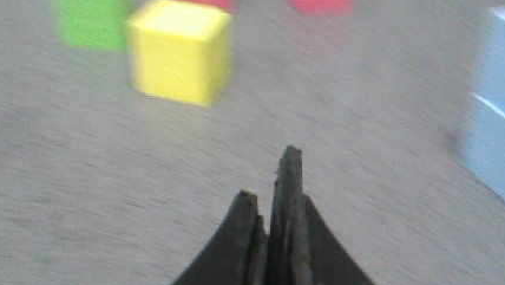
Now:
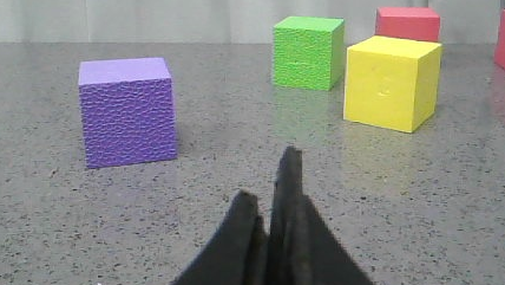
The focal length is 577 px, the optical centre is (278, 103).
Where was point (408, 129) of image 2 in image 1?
[206, 104]
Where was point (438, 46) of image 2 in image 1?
[226, 17]
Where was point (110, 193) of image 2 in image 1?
out of view
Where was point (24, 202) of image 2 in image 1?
out of view
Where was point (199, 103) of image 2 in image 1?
out of view
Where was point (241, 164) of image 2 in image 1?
[35, 173]
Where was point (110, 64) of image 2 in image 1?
out of view
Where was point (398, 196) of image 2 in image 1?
[192, 194]
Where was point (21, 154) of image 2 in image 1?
out of view
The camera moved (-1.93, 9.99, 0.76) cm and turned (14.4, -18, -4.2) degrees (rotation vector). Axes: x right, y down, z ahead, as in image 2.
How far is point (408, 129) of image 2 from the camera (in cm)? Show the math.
Same point in image 1: (206, 104)
Lens distortion: small
Without the rotation = (206, 104) rotated by (-14.4, 18, 4.2) degrees = (385, 255)
Disparity in y = 255 - 129 = 126 px
Pixels from centre = 255 - 103 = 152 px
Depth = (focal length * move down - pixels from centre * move ahead) / disparity = (577 * 9.99 - 152 * 0.76) / 126 = (5764.23 - 115.52) / 126 = 5648.71 / 126 = 44.8 cm
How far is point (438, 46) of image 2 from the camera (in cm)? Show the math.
Same point in image 1: (226, 17)
Lens distortion: small
Without the rotation = (226, 17) rotated by (-14.4, 18, 4.2) degrees = (411, 167)
Disparity in y = 167 - 46 = 121 px
Pixels from centre = 167 - 103 = 64 px
Depth = (focal length * move down - pixels from centre * move ahead) / disparity = (577 * 9.99 - 64 * 0.76) / 121 = (5764.23 - 48.64) / 121 = 5715.59 / 121 = 47.2 cm
